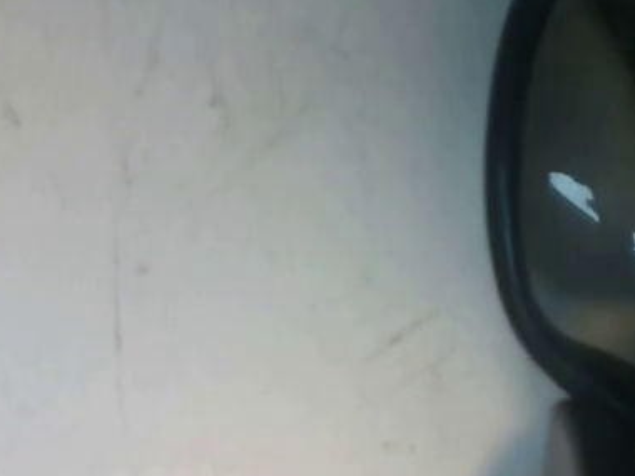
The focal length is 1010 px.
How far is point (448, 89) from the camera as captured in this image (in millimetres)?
128

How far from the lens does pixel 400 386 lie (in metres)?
0.139

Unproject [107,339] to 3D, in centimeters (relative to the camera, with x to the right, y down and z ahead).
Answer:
(-2.8, 1.4, 13.4)

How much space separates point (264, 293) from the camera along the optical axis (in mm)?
134

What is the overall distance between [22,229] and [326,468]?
5.3cm

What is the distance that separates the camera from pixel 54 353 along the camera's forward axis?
0.440 feet

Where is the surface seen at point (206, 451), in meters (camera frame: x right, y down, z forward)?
(-0.016, 0.030, 0.140)

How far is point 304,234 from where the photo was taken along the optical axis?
0.132 meters

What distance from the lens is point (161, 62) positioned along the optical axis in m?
0.124

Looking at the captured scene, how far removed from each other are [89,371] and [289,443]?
0.029 meters

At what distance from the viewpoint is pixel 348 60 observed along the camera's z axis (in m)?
0.126

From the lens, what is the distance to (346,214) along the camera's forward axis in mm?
132

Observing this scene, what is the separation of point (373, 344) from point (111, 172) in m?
0.041

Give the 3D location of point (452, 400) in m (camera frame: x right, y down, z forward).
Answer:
(0.019, 0.023, 0.141)

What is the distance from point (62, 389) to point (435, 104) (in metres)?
0.062

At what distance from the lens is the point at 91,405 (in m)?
0.137

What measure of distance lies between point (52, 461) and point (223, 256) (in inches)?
1.49
